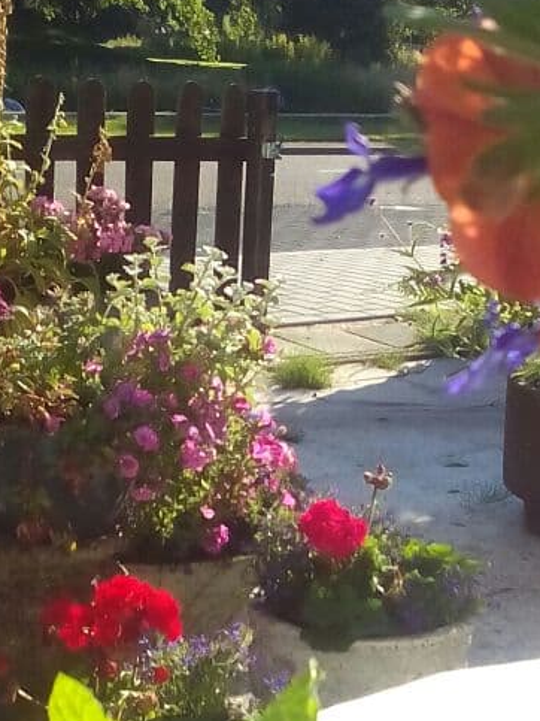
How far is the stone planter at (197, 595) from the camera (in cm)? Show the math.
Opposite edges: (128, 567), (254, 562)
Actual size: about 21.4 cm
Apparent size = sqrt((254 - 128)^2 + (567 - 562)^2) = 126 px
Focal length: about 1670 px
Distance = focal length * actual size / apparent size = 1670 * 21.4 / 126 = 283.6 cm
